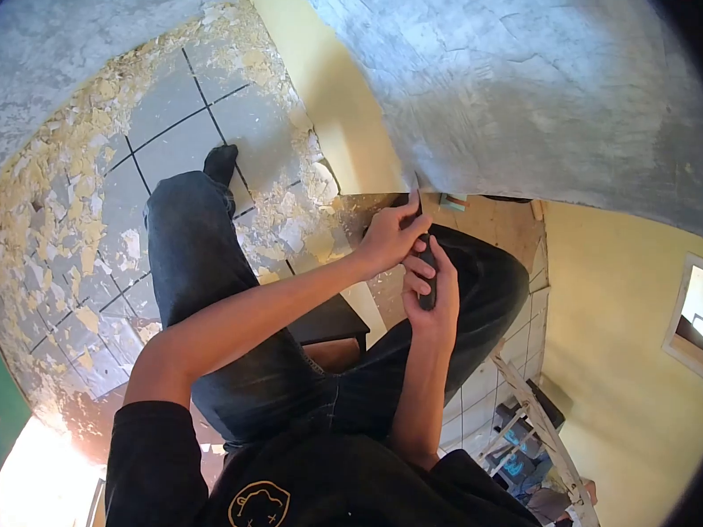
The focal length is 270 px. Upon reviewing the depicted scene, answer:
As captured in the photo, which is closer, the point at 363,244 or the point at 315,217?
the point at 363,244

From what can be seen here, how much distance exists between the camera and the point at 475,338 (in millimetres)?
420

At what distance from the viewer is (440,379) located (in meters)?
0.331

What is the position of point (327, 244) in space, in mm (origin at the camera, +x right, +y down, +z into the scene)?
(-76, -58, 850)

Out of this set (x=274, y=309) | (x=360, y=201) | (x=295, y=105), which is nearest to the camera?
(x=274, y=309)

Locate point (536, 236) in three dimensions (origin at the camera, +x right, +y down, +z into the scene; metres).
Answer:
(0.961, -0.142, 1.177)

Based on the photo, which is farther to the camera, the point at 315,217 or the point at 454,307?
the point at 315,217

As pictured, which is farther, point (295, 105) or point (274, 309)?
point (295, 105)

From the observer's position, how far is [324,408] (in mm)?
399

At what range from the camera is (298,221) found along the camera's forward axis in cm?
81.1

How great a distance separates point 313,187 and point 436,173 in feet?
1.681

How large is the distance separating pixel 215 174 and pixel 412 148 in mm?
565

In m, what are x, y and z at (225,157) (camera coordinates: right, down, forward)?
(-0.351, -0.305, 0.674)

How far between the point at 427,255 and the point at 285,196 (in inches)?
22.06

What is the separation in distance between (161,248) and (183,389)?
146 mm

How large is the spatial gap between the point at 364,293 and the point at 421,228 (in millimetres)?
573

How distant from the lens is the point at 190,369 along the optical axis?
0.218 m

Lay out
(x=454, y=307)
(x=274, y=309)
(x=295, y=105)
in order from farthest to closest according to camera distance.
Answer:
(x=295, y=105) → (x=454, y=307) → (x=274, y=309)

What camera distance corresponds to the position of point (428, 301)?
0.314m

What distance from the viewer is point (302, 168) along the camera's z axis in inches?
30.61

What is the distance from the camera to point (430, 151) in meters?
0.341

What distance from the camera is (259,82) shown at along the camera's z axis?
0.662 m

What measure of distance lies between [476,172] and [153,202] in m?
0.361
